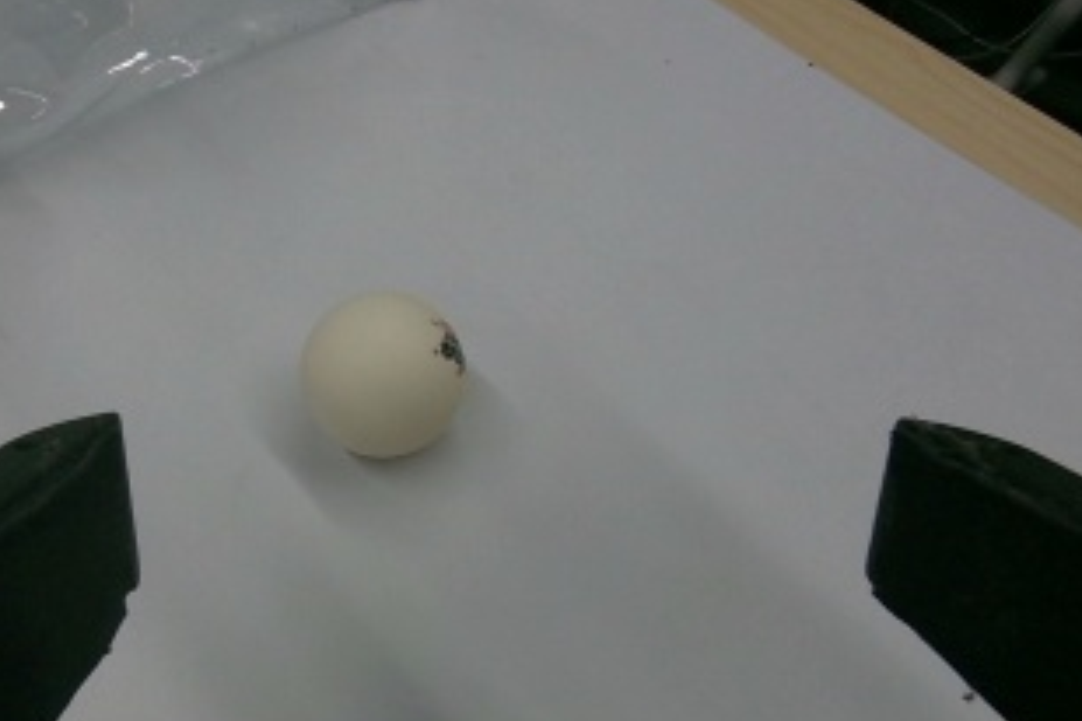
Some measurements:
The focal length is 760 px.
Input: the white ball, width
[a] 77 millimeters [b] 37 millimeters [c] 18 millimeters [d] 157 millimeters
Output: b
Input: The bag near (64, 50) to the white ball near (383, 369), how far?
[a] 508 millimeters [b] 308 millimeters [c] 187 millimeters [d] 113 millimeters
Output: c
